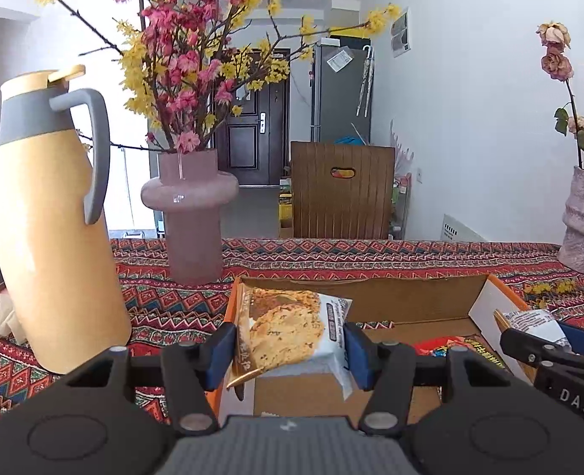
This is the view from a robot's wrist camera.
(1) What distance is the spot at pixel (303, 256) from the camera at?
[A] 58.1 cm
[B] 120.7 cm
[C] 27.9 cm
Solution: [A]
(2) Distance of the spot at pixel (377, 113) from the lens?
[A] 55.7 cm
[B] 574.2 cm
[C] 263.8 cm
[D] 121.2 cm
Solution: [C]
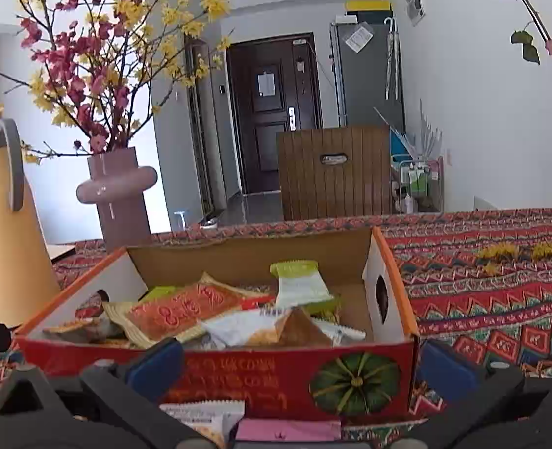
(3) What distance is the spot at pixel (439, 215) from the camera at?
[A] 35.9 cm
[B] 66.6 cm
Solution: [B]
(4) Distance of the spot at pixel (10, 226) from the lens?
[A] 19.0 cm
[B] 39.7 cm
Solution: [B]
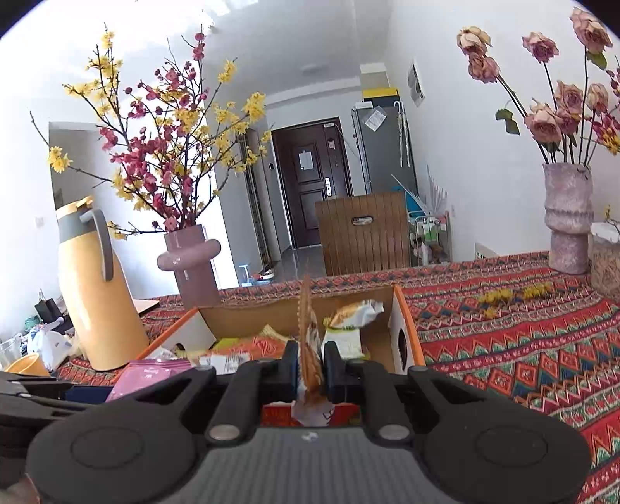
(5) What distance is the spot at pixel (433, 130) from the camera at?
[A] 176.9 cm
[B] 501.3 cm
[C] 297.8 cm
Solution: [A]
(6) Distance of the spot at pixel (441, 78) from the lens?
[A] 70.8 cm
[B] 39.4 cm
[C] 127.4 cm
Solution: [C]
